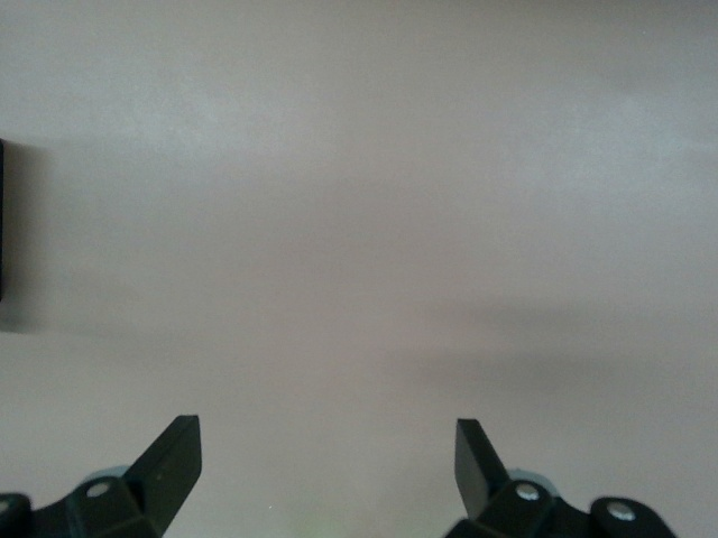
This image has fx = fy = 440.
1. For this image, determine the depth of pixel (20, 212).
Around 563 millimetres.
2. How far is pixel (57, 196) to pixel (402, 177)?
Around 448 millimetres.
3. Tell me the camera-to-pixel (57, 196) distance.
Around 560 millimetres.
